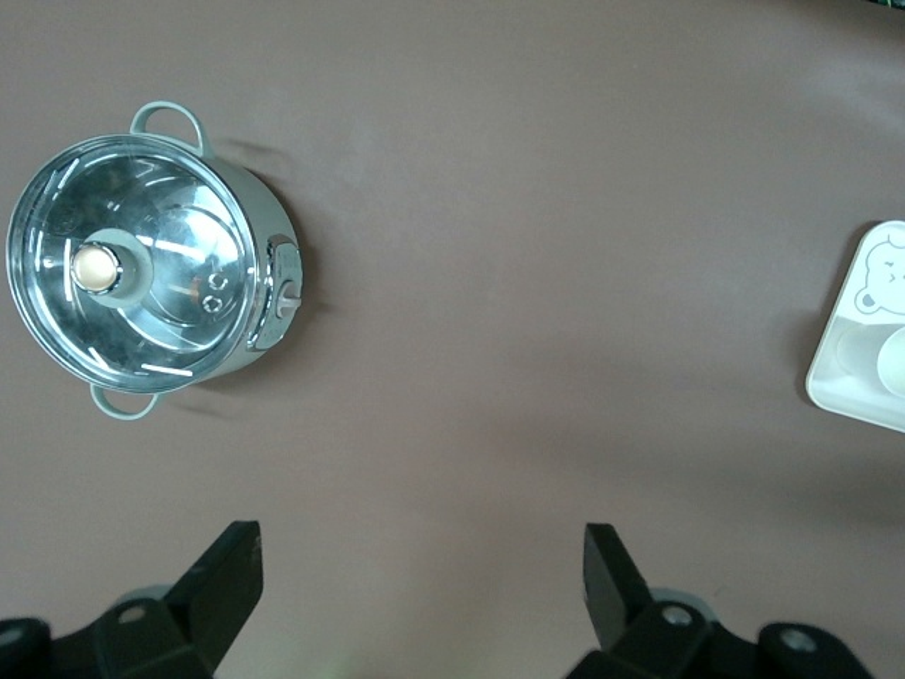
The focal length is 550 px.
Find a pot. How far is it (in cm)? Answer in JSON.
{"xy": [164, 258], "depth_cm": 57.2}
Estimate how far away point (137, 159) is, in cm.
51.0
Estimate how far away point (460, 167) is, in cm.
61.6
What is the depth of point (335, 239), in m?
0.633
